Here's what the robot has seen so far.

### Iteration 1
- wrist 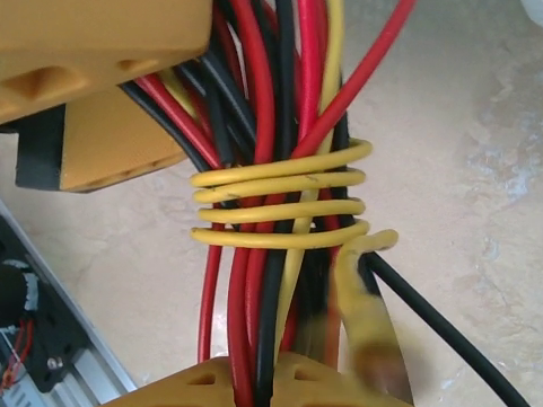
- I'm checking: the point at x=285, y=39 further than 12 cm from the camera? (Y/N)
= N
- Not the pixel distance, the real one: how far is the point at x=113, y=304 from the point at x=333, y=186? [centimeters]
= 35.8
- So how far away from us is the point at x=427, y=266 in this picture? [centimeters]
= 29.7

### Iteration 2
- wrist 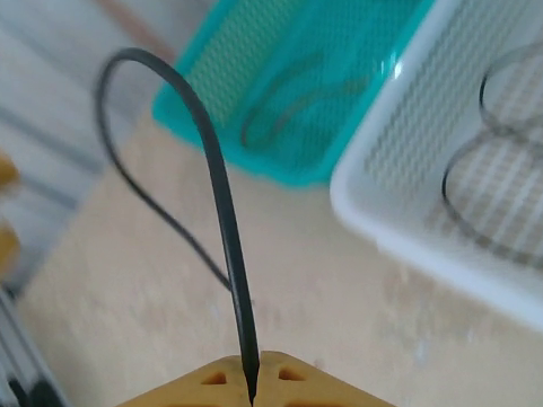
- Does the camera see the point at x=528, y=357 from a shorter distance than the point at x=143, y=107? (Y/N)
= Y

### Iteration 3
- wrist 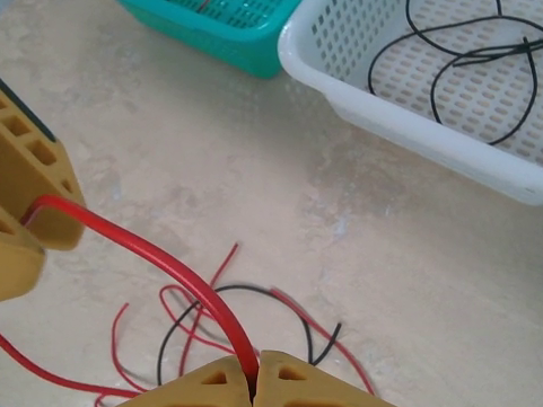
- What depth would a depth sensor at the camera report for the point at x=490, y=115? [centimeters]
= 39.5

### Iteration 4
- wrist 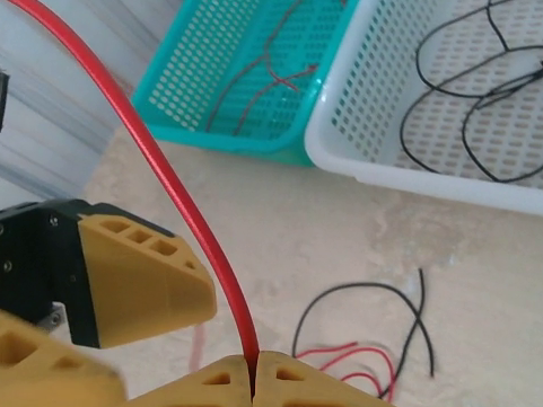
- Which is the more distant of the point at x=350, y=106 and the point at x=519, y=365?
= point at x=350, y=106
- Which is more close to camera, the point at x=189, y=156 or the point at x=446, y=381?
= point at x=446, y=381
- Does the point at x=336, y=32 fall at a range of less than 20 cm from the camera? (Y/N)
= N
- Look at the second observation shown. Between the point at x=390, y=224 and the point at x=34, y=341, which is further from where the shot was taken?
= point at x=34, y=341
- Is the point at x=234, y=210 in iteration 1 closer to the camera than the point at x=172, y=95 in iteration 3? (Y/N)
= Y

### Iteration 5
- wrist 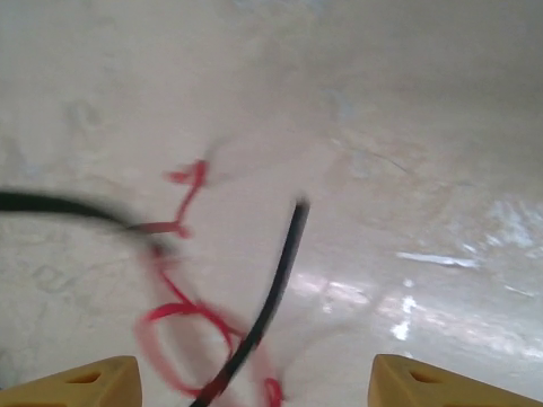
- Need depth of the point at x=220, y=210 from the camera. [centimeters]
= 20.6
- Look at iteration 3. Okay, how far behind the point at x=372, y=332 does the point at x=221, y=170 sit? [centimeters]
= 7.8
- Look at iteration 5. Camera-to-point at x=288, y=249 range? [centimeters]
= 19.0
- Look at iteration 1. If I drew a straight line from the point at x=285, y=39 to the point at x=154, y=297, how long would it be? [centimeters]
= 33.1
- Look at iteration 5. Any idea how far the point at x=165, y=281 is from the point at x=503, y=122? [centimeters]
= 17.5
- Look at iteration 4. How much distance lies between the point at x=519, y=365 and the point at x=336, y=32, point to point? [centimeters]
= 32.8
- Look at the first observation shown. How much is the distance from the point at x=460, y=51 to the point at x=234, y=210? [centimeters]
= 29.3
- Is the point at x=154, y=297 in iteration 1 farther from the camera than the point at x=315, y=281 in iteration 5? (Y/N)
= Y
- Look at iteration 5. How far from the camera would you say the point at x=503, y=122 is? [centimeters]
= 13.9
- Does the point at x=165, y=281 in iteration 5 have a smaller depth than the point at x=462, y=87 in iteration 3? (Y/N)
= Y
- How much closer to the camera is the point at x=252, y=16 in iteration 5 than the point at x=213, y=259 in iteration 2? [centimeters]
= 34.6
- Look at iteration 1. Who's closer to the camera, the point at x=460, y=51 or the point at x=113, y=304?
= point at x=460, y=51
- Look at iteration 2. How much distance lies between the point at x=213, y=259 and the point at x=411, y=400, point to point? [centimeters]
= 26.0
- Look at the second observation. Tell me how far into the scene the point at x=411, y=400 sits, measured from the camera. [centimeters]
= 36.5
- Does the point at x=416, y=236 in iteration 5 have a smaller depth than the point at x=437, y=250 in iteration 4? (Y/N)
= Y
